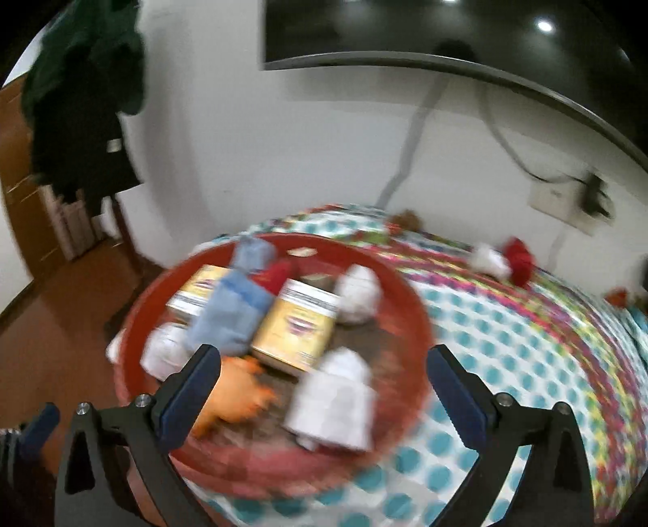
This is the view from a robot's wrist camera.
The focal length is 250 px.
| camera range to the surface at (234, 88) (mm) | 459 |
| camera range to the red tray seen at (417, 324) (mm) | 240 |
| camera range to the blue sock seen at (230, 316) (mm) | 212 |
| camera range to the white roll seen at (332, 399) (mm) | 154 |
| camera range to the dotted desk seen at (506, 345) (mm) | 236 |
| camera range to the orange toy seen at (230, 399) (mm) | 158 |
